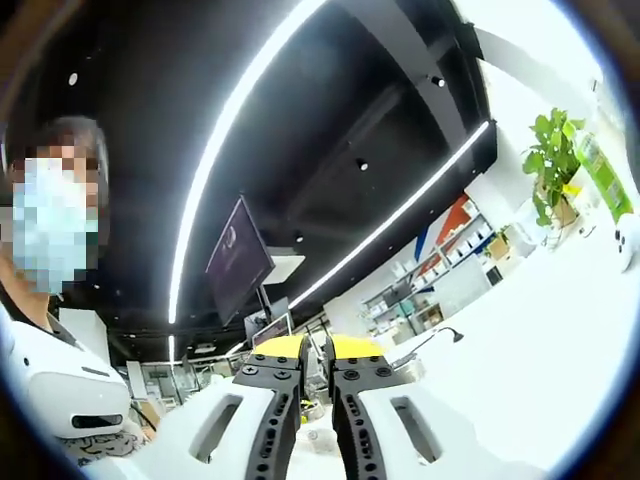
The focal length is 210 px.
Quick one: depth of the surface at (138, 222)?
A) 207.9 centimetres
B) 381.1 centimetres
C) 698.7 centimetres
A
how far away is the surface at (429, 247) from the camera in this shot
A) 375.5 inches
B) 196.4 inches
B
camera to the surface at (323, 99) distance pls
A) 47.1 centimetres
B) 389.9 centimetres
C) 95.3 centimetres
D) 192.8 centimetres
D
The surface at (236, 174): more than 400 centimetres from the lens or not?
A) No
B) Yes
A
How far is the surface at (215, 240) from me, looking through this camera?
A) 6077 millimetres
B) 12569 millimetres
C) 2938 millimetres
C
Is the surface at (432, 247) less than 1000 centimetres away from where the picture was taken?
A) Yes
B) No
A
